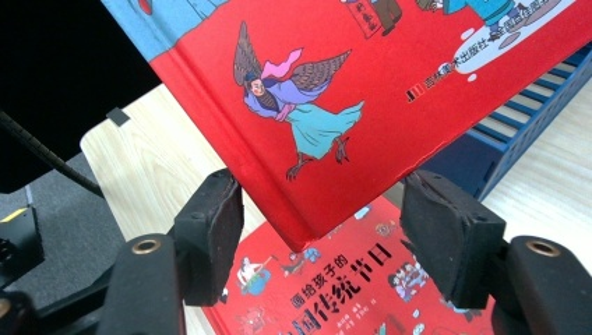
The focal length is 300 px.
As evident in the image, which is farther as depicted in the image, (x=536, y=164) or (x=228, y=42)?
(x=536, y=164)

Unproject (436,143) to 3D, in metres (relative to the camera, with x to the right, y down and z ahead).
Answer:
(0.043, -0.007, 0.093)

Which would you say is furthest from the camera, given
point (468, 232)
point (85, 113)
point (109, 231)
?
point (109, 231)

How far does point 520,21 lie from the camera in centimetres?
8.8

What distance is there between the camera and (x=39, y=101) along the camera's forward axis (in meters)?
0.92

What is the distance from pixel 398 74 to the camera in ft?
0.28

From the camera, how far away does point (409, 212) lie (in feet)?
0.30

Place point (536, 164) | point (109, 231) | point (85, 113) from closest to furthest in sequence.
1. point (536, 164)
2. point (85, 113)
3. point (109, 231)

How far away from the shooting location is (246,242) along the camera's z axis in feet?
0.88

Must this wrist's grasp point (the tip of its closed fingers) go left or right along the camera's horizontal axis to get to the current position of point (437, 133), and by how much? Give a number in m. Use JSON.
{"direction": "right", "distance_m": 0.035}

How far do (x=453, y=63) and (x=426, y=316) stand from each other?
182 millimetres

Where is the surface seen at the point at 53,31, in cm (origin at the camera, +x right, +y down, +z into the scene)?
(-66.7, -37.4, 83.0)

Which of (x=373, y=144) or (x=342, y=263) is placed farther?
(x=342, y=263)

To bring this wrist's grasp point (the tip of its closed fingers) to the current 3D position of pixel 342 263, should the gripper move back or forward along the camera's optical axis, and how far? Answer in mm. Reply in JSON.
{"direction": "forward", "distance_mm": 127}

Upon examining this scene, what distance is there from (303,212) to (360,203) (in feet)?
0.06

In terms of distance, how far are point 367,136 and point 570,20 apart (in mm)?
71

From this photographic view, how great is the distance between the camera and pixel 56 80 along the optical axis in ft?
2.97

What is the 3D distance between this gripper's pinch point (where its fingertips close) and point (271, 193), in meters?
0.03

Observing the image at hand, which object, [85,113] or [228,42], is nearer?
[228,42]

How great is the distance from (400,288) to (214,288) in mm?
186

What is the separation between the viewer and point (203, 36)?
76 mm

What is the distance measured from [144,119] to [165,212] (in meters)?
0.18

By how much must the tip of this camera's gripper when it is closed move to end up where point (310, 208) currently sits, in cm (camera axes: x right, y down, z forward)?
(-0.4, 0.6, -2.2)

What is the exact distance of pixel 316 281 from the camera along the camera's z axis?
9.29 inches

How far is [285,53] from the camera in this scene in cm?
8.0

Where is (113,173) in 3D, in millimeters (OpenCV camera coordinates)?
(-236, 9, 392)

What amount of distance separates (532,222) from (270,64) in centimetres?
27.8
